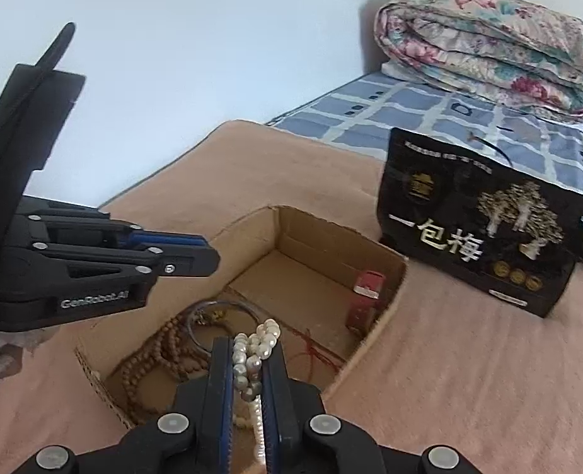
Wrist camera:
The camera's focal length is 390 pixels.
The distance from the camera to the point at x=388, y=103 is 36.5 inches.
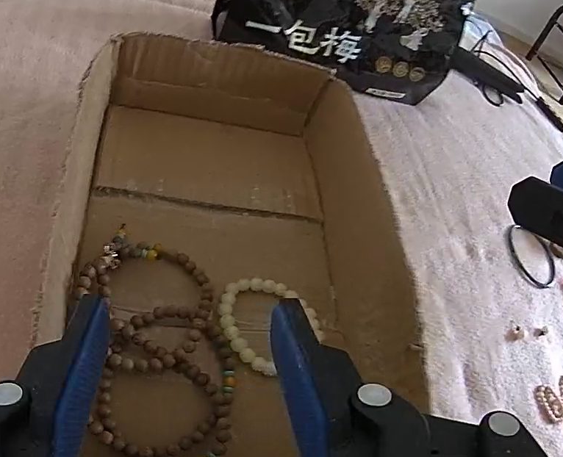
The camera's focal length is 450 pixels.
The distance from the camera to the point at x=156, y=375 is 8.2 inches.
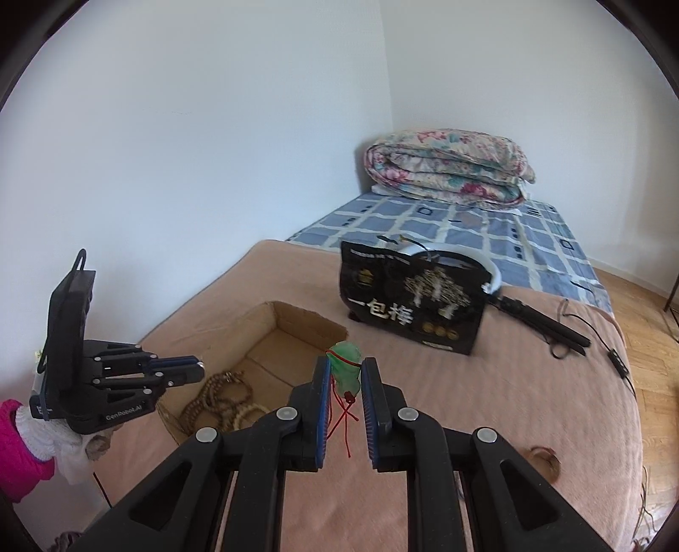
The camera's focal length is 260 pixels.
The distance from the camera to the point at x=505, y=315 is 17.0 inches.
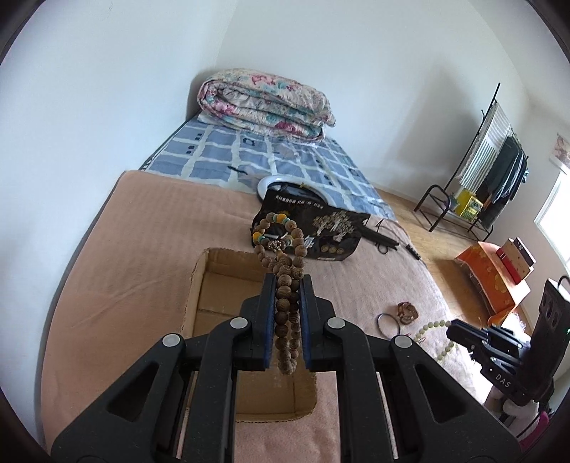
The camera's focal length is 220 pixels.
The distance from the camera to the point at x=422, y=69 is 49.2 inches.
